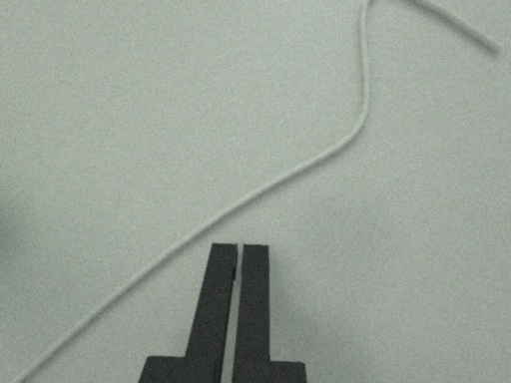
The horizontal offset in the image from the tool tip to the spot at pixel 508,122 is 15.1 cm right.
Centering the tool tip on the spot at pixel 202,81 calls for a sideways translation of 2.8 cm left.
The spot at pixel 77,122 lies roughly 12.6 cm from the fingertips.
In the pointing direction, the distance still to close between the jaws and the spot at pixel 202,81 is 7.3 cm.
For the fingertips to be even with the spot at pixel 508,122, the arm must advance 5.5 cm.
